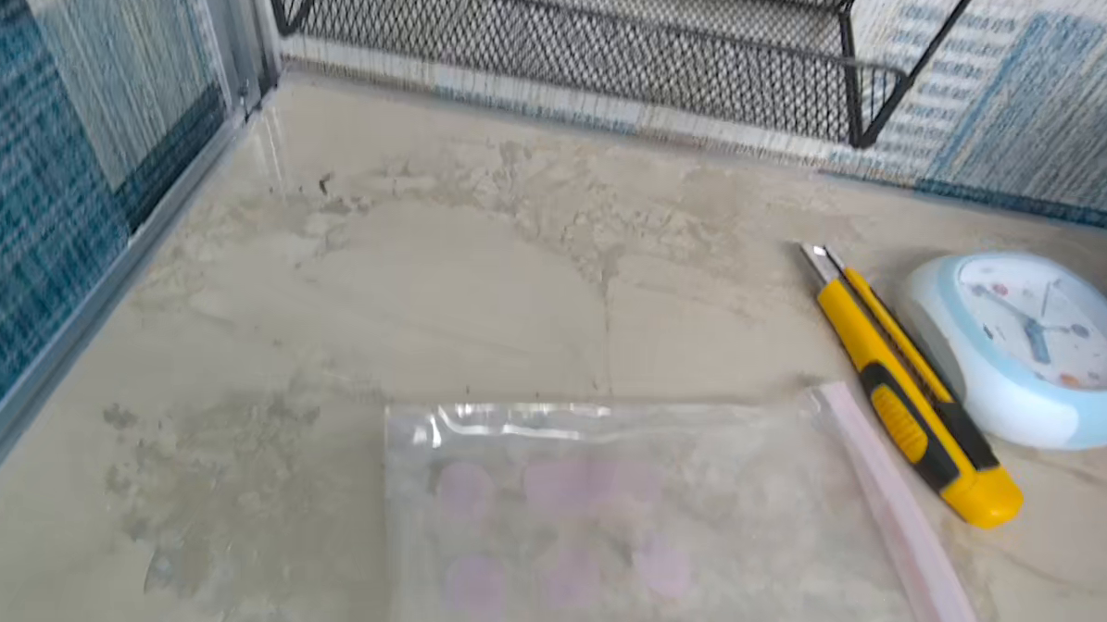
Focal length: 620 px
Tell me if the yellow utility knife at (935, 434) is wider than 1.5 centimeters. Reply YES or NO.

YES

